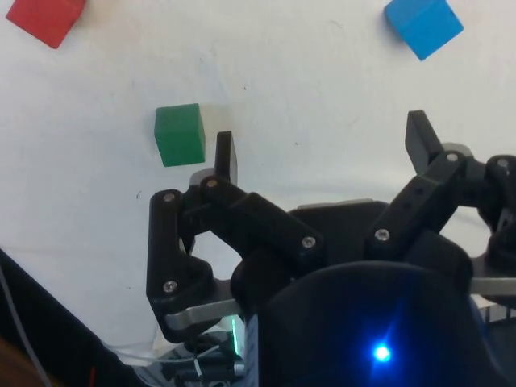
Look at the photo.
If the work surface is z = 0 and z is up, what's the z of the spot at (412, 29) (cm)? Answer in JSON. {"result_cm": 5.1}
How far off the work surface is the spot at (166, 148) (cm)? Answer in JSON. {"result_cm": 4.9}
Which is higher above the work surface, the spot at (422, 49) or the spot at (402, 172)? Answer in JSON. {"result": "spot at (422, 49)"}
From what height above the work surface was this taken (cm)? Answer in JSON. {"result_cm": 49.3}
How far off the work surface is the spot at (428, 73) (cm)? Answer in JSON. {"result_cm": 0.0}
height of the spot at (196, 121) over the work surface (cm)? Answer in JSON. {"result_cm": 3.5}
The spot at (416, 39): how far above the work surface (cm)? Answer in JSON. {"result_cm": 5.1}
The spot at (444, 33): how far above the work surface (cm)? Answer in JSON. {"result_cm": 5.0}
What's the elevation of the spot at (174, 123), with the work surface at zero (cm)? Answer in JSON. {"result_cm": 3.5}
